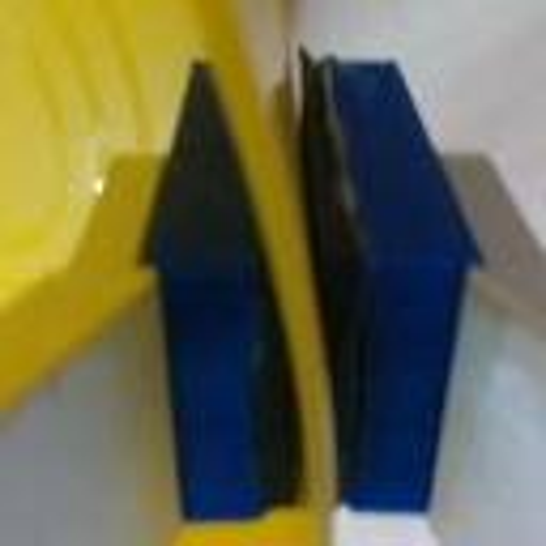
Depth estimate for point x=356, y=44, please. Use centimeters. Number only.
9.4
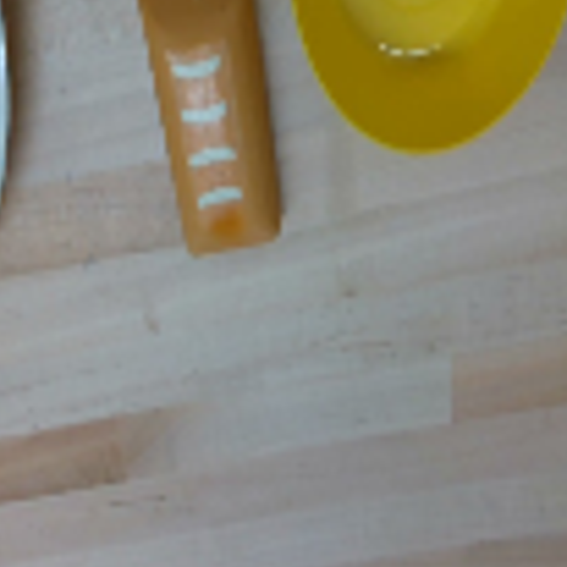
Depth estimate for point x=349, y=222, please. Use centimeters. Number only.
34.6
